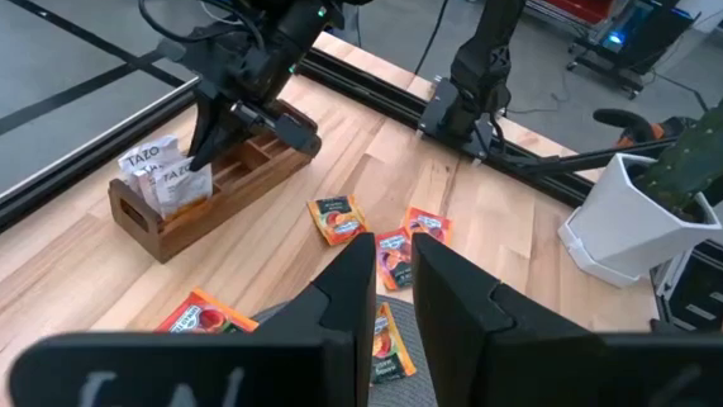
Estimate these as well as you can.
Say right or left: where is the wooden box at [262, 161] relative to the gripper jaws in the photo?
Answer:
left
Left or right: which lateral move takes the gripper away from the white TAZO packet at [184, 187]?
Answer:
right
